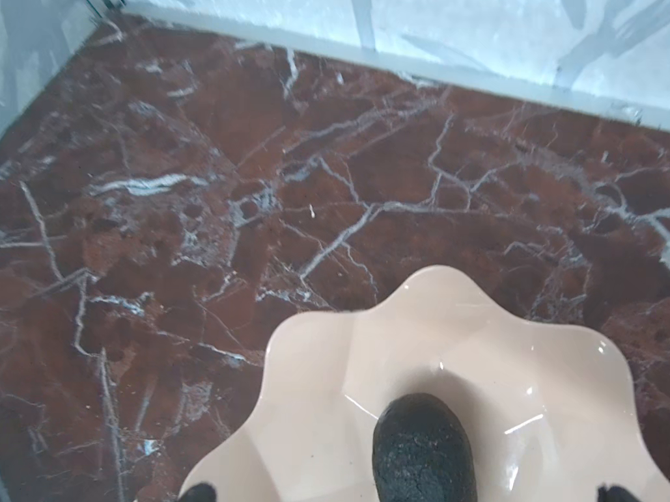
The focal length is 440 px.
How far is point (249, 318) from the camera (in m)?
0.345
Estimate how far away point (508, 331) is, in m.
0.258
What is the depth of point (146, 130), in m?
0.455
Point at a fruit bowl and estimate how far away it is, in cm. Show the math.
Pixel: (536, 385)
Opposite edges: (208, 454), (648, 454)
Span in the image = 648 - 208 = 440 px
True span: about 23.2 cm
Distance = focal length * true span / span in the image = 440 * 23.2 / 440 = 23.2 cm
